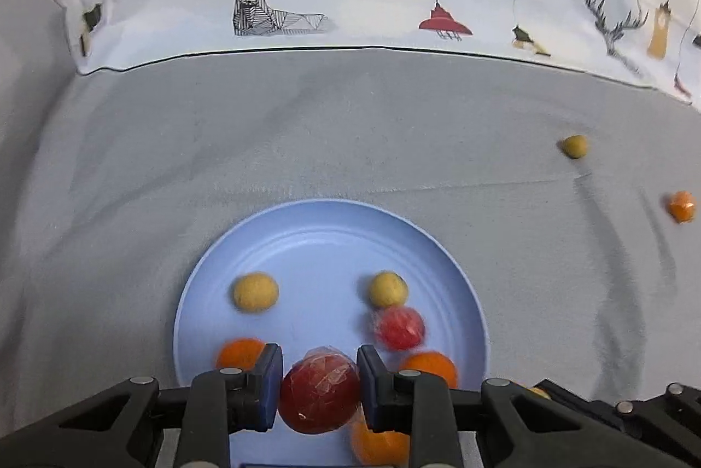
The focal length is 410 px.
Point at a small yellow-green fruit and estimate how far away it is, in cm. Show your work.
Position in the image: (256, 291)
Endpoints: (232, 292), (278, 292)
Span in the image = 278 − 232 = 46 px
Actual span ≈ 2.9 cm
Distance from the camera = focal length × actual span / span in the image = 410 × 2.9 / 46 = 25.8 cm
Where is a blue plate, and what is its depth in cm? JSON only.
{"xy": [322, 249], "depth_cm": 28.2}
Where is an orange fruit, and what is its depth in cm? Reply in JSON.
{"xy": [441, 363], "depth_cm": 23.3}
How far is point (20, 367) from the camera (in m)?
0.211
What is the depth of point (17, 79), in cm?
21.6
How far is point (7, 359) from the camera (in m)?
0.204
